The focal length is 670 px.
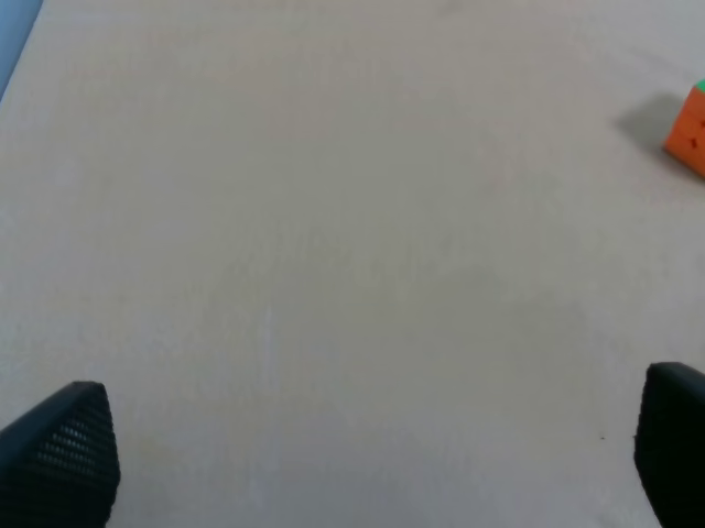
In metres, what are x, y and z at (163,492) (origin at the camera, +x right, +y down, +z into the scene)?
(-0.099, 0.117, 0.348)

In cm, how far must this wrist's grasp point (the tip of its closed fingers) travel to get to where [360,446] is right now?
25.2

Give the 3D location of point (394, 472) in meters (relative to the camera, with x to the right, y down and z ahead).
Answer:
(0.021, 0.109, 0.355)

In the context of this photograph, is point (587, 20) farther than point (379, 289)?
Yes

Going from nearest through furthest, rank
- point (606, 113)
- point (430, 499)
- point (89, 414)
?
point (89, 414)
point (430, 499)
point (606, 113)

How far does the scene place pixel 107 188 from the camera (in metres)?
0.458

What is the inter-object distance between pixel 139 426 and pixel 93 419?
0.274 meters

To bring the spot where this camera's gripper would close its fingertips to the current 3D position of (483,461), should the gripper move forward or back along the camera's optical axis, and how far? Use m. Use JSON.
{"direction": "forward", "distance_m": 0.238}

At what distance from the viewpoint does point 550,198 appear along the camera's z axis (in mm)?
458

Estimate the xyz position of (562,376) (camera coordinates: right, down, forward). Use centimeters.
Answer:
(11.8, 6.4, 38.6)

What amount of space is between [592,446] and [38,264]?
1.132ft

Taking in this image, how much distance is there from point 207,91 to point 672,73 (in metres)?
0.359

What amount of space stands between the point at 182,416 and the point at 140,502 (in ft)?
0.157

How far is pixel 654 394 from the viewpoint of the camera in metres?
0.114

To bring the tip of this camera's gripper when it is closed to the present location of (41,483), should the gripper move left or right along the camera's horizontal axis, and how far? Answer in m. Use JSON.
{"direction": "left", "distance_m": 0.048}

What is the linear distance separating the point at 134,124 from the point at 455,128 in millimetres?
233

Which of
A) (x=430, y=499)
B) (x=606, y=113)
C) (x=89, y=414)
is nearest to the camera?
(x=89, y=414)

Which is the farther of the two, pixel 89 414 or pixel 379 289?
pixel 379 289

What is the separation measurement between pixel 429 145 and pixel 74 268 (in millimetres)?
252

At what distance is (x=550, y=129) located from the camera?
49.4cm

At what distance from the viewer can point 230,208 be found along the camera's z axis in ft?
1.478

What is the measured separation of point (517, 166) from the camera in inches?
18.64

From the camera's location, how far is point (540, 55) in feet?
1.763

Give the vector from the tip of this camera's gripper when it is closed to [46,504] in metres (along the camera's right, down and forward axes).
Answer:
(-0.048, 0.006, -0.023)

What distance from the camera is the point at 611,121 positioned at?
498mm

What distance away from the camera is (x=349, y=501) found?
13.65 inches

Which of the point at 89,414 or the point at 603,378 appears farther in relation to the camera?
the point at 603,378
